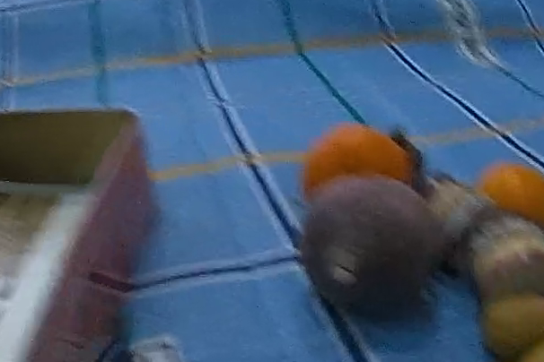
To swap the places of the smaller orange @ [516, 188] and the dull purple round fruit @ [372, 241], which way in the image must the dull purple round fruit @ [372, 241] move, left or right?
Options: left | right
right
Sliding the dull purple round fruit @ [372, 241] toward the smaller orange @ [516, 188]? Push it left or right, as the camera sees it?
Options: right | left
right
